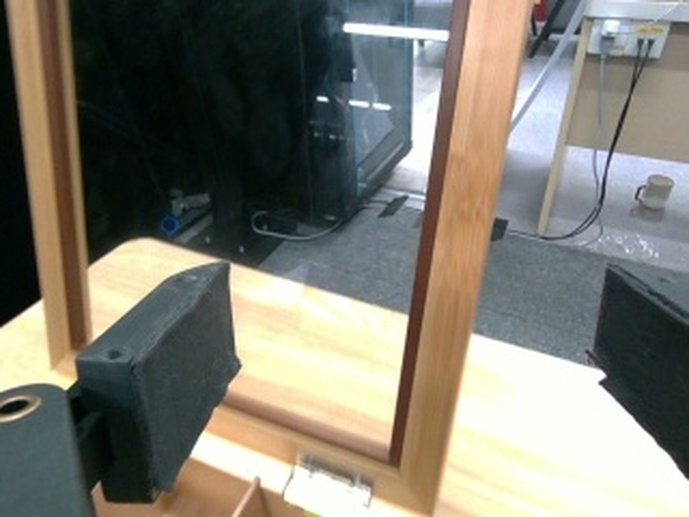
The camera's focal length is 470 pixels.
The surface at (636, 160) is at a depth of 193.8 centimeters.
The surface at (265, 464) and the surface at (636, 160) sit about 221.7 centimeters from each other.
Of the surface at (582, 492) and the surface at (265, 464), the camera is closer to the surface at (265, 464).
Measured from the camera, the surface at (472, 429) is 30.5 centimeters away.
From where the picture was taken, the surface at (138, 490) is about 7.1 centimeters away.
A string stretched from the surface at (138, 490) to the surface at (472, 429) would measure 27.2 centimeters.
